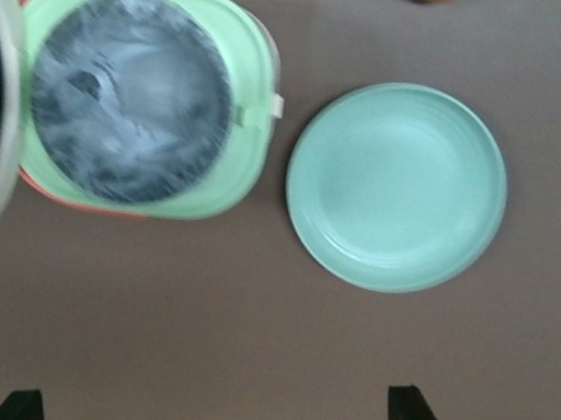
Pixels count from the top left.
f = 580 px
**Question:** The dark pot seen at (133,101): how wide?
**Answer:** 13.9 centimetres

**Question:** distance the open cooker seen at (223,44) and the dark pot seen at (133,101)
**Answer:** 7.0 centimetres

